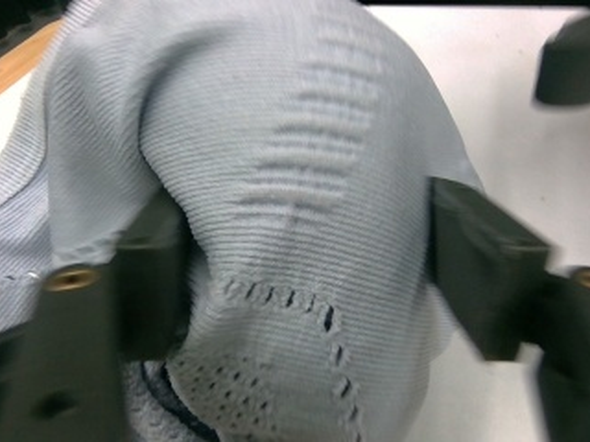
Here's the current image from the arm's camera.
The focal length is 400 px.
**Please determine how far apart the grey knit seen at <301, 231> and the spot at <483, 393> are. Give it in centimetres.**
Approximately 10.0 centimetres.

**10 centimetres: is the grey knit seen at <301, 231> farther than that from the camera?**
No.

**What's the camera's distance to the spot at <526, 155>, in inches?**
Approximately 8.0 inches.

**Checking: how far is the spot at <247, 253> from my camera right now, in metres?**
I'd say 0.082 metres.

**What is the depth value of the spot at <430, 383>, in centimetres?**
I'd estimate 14.0 centimetres.

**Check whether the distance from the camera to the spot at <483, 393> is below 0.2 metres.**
Yes.

